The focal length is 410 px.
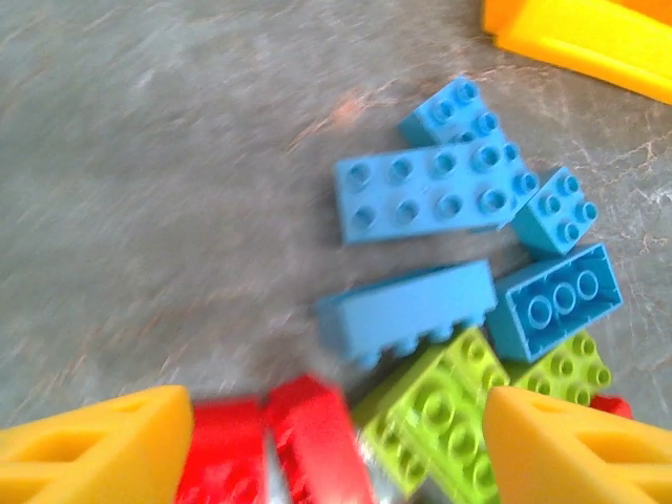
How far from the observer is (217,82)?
162mm

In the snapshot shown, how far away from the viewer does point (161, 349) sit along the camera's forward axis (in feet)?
0.480

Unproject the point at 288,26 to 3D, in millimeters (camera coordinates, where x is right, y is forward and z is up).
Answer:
(-18, 174, 96)

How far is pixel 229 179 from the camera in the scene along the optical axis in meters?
0.160

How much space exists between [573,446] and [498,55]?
20.6cm

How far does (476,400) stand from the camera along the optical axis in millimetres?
160

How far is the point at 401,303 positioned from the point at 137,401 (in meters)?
0.091

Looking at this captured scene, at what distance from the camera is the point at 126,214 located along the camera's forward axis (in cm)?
14.7

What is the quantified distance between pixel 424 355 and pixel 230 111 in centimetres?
12.0

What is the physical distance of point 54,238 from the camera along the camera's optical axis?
13.8 cm

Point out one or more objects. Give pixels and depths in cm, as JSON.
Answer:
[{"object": "lime brick", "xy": [452, 415], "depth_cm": 14.9}, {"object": "red brick", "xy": [314, 441], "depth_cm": 13.0}]

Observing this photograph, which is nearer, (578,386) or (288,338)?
(288,338)

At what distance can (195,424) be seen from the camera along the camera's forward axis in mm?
137

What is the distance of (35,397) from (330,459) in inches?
3.84

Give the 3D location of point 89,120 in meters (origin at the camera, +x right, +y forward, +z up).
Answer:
(-0.086, 0.145, 0.047)

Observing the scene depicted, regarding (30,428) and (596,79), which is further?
(596,79)

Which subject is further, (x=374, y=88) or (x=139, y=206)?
(x=374, y=88)

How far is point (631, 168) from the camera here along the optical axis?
0.240 meters
